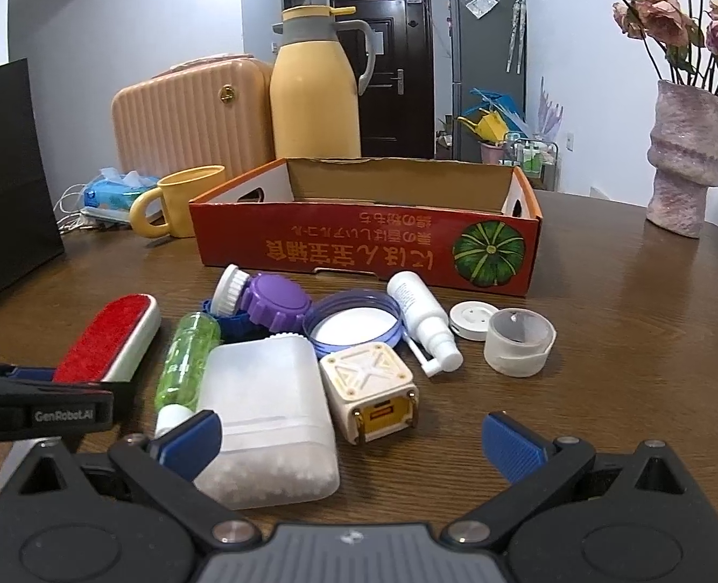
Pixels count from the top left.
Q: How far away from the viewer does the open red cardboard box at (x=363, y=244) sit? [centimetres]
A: Roughly 33.8 centimetres.
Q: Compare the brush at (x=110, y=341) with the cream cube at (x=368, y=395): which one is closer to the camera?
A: The cream cube.
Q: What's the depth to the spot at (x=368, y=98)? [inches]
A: Roughly 171.7 inches.
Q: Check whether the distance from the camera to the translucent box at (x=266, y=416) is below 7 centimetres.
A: No.
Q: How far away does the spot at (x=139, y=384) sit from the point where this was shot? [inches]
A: Roughly 9.5 inches.
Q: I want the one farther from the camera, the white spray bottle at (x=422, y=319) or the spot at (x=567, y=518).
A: The white spray bottle at (x=422, y=319).
